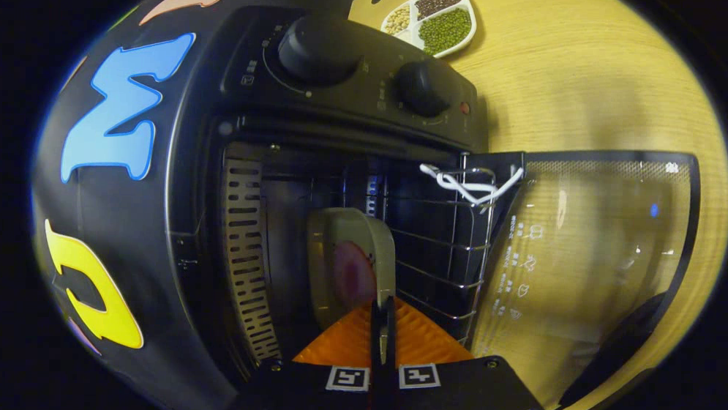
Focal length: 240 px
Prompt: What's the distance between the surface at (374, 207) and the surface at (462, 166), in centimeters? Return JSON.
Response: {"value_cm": 11.3}

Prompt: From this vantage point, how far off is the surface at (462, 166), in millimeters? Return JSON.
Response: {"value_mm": 136}

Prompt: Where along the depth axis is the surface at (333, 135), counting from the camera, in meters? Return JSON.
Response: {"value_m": 0.096}

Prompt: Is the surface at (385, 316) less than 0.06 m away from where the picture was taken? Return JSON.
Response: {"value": false}

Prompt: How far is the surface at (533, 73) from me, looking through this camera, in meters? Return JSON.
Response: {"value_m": 0.114}

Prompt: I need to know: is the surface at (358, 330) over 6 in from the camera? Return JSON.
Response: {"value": false}

